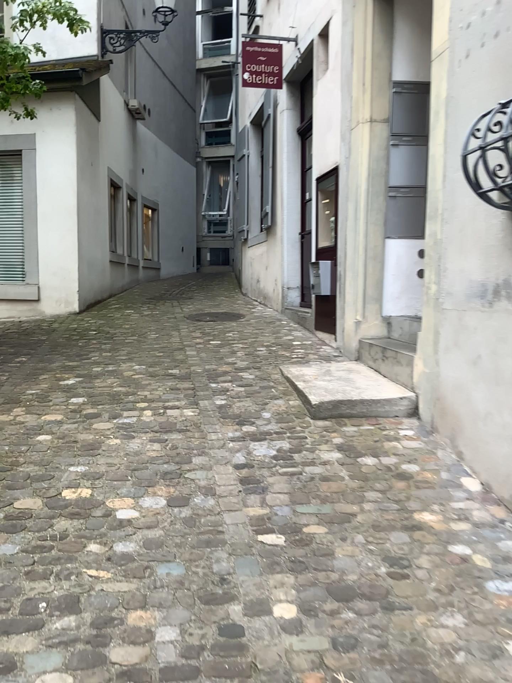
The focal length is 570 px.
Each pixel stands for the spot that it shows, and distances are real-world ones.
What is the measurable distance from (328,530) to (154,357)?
2.75m

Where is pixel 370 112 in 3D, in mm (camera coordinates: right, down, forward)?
(906, -1737, 4453)

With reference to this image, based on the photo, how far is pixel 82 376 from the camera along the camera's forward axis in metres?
4.18

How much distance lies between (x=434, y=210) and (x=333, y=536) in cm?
186

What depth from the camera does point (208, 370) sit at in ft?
14.3

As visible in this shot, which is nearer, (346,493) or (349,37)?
(346,493)

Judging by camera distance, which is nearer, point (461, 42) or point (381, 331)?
point (461, 42)

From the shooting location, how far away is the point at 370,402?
138 inches

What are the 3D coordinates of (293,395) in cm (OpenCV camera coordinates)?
(26, 41, 381)

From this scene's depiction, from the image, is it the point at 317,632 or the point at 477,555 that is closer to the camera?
the point at 317,632

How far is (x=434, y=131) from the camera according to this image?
312 centimetres

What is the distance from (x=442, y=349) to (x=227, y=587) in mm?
1797

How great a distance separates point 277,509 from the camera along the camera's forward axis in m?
2.45

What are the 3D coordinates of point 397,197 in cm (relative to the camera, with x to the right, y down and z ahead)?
(115, -111, 461)

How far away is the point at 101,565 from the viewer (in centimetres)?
204

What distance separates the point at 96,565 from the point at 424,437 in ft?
6.24

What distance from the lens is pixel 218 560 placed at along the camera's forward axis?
2.11m

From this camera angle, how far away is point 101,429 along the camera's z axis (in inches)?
125

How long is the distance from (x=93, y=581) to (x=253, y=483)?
2.97 ft

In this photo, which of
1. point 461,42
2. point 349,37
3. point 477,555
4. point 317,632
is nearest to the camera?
point 317,632

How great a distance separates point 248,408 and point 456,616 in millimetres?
1896

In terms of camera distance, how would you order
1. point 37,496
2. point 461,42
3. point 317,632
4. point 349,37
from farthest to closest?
point 349,37
point 461,42
point 37,496
point 317,632

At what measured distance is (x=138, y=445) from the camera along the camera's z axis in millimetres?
2990
